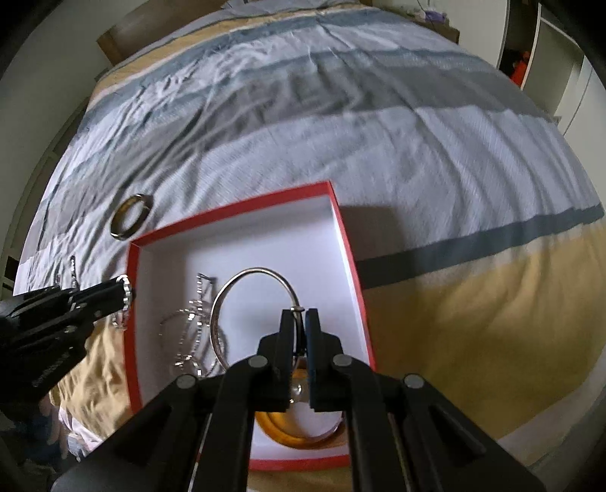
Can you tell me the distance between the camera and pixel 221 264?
0.206 meters

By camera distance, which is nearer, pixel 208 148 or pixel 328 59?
pixel 208 148

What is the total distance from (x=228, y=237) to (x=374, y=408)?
19.3 cm

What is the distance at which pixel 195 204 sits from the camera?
0.791 feet

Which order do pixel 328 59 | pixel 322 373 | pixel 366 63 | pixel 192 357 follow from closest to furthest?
pixel 322 373 → pixel 192 357 → pixel 366 63 → pixel 328 59

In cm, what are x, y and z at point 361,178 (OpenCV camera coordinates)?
(5.8, -7.2, 20.7)

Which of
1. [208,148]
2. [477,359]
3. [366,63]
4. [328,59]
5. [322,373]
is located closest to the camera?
[322,373]

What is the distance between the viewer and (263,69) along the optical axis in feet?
1.144

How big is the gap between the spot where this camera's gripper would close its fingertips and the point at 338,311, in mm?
52

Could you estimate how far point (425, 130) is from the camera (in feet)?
0.697

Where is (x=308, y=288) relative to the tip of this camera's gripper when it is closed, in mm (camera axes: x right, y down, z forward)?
(6, -10, 55)

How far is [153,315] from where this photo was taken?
0.200m

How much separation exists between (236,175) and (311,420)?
249 mm

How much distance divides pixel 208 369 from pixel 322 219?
166 mm

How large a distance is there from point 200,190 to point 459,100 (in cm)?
38.2

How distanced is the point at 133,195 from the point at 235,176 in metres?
0.183

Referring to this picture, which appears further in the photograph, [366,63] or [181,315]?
[366,63]

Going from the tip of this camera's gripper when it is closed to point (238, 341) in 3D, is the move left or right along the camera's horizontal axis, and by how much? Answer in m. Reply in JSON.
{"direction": "left", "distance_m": 0.052}

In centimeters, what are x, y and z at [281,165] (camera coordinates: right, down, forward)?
(-1.9, -9.3, 23.2)

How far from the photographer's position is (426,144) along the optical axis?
205 millimetres

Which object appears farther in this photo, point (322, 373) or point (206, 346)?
point (206, 346)

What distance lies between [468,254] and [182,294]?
0.865 feet

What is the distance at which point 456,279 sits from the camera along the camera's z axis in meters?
0.158

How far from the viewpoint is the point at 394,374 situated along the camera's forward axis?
0.484ft

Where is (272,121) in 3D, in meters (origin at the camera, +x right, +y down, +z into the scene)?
(-0.036, -0.172, 0.264)

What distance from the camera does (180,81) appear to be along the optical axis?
0.445 metres

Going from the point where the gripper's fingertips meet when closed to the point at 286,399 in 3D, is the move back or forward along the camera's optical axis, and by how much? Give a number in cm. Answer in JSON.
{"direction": "back", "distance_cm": 6.7}
